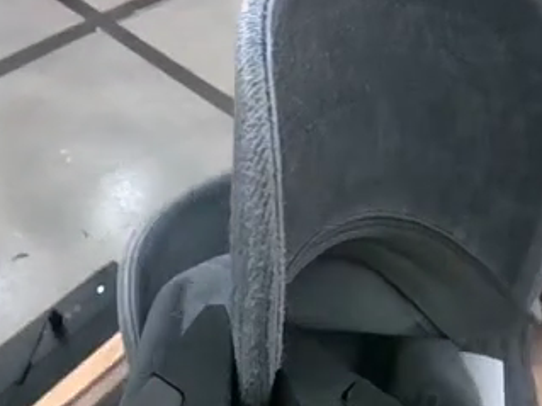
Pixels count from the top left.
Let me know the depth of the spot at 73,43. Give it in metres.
1.922 metres
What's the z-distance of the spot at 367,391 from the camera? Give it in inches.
2.8 inches
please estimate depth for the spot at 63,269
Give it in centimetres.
127.6 centimetres
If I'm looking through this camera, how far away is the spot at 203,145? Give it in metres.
1.673 metres
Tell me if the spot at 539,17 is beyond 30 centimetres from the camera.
nope
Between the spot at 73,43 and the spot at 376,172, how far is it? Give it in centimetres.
198.8 centimetres
